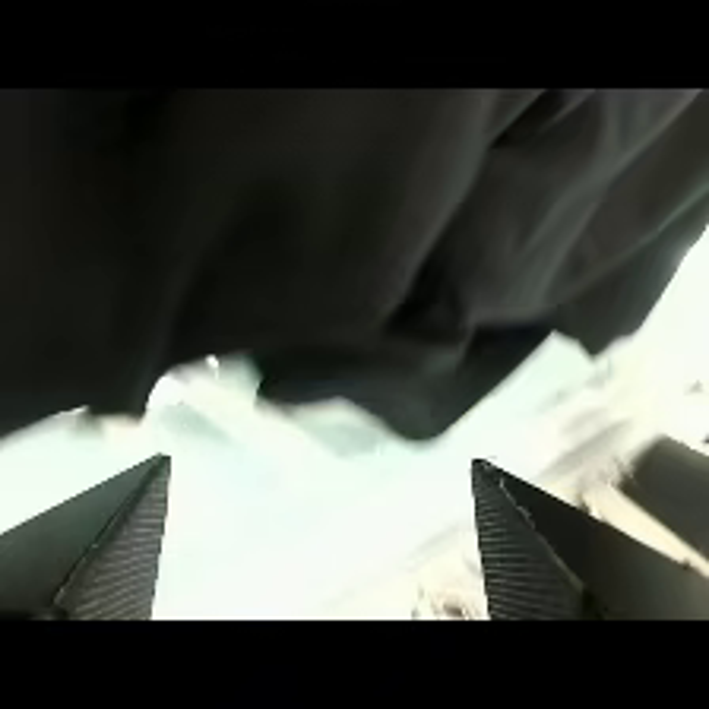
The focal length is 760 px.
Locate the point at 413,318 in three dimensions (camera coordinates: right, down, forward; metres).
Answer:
(0.031, -0.018, 0.283)

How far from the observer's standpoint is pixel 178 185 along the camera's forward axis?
0.18 metres

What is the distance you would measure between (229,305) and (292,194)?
3.4 cm

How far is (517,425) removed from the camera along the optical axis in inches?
15.84

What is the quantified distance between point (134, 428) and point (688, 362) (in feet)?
1.78

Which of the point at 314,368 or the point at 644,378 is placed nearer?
the point at 314,368

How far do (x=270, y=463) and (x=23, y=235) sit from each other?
0.12m

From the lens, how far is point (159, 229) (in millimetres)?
181

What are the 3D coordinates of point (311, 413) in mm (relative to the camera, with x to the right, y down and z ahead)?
(-6, 16, 259)

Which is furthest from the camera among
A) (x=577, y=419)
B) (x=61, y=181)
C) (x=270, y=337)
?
(x=577, y=419)

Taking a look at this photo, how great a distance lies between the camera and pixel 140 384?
196 millimetres

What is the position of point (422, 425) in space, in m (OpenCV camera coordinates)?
(0.039, 0.025, 0.320)

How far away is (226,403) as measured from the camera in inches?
8.78

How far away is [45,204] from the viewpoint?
158mm

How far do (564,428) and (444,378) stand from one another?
0.18 meters

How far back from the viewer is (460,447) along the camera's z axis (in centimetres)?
36.1

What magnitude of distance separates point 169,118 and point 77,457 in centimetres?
8.6

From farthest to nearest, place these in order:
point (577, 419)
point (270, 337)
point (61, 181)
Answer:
point (577, 419)
point (270, 337)
point (61, 181)

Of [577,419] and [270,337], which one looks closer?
[270,337]

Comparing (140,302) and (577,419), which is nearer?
(140,302)

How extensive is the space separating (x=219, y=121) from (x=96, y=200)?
0.114 ft

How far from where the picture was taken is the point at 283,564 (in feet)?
0.94

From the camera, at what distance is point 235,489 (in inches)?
9.59
